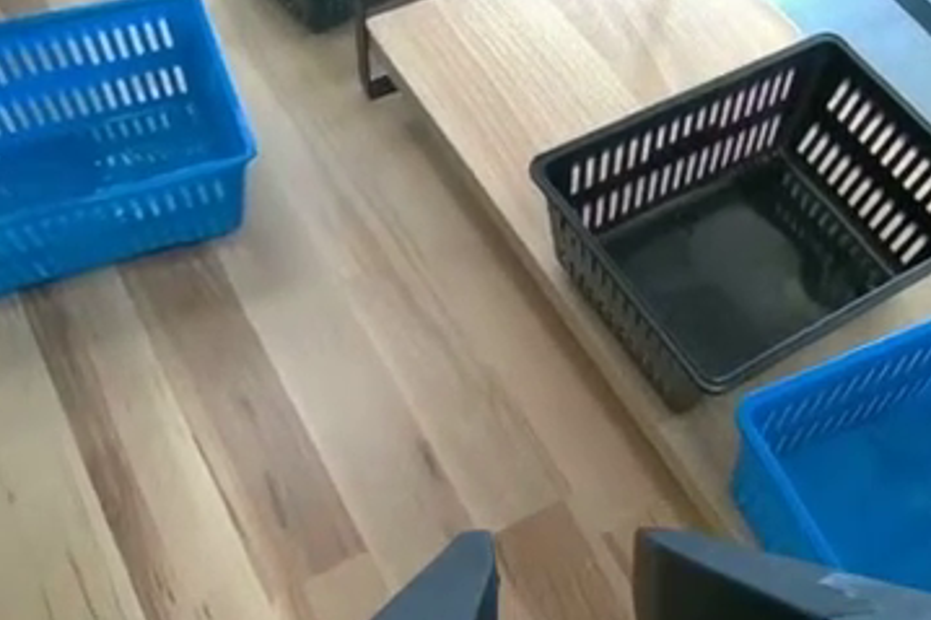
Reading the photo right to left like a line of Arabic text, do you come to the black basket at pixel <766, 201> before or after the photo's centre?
Before
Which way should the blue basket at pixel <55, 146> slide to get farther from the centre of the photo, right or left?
Left
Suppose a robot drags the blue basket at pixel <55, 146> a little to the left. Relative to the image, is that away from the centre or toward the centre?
Away from the centre
